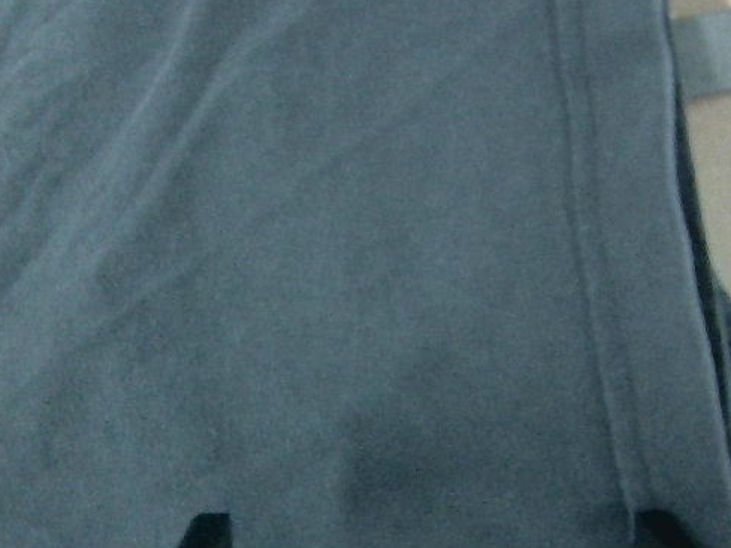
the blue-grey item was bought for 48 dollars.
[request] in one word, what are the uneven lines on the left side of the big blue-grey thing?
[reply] wrinkles
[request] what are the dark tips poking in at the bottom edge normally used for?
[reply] gripping things
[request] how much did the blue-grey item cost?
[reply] it cost 48 dollars.
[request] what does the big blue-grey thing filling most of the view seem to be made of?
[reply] soft woven or knit cloth
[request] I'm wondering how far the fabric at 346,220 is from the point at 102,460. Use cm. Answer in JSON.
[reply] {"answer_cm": 9.1}
